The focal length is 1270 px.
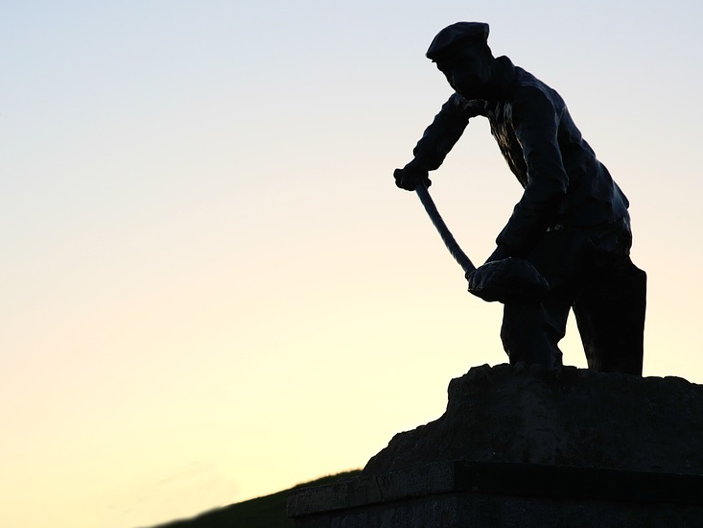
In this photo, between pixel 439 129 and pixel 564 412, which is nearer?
pixel 564 412

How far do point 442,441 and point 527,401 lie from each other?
0.52m

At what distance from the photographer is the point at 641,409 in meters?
7.31

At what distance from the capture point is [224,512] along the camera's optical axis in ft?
85.9

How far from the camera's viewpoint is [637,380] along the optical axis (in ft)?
24.2

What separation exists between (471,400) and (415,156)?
200 centimetres

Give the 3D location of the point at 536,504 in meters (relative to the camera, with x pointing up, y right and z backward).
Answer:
(-1.25, 0.96, -6.72)

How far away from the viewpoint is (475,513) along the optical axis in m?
6.57

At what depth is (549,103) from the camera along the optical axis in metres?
7.61

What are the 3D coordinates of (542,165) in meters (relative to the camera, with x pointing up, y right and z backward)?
(0.57, 1.10, -7.40)

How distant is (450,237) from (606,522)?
80.1 inches

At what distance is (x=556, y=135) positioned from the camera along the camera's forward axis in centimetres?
762

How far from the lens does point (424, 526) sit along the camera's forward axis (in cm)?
686

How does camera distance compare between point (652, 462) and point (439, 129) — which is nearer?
point (652, 462)

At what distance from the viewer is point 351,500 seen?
769 cm

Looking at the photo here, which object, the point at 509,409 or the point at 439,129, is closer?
the point at 509,409

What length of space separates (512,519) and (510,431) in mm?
515

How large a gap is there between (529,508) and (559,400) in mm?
700

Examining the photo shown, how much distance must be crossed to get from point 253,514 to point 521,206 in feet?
60.4

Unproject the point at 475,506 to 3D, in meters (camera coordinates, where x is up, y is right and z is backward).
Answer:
(-1.24, 0.63, -6.59)

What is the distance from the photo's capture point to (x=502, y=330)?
761 centimetres
